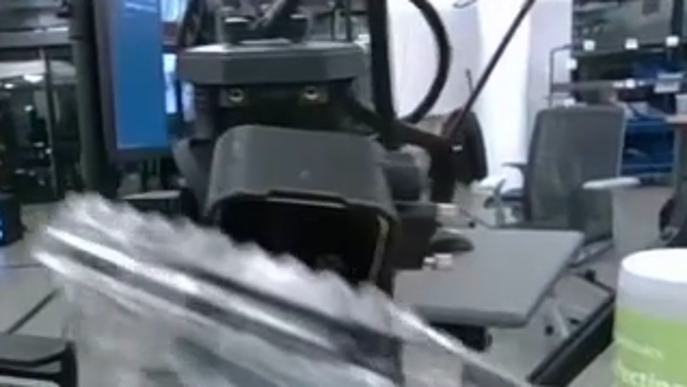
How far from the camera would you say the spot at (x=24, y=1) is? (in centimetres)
approximately 549.7 centimetres

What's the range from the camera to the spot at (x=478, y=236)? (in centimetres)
approximately 134.1 centimetres

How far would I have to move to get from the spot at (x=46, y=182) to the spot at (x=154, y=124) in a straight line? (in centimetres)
approximately 497.6 centimetres

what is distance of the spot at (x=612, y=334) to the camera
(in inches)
approximately 21.5 inches

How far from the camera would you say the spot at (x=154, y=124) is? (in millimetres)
approximately 1145 millimetres

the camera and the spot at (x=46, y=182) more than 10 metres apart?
no

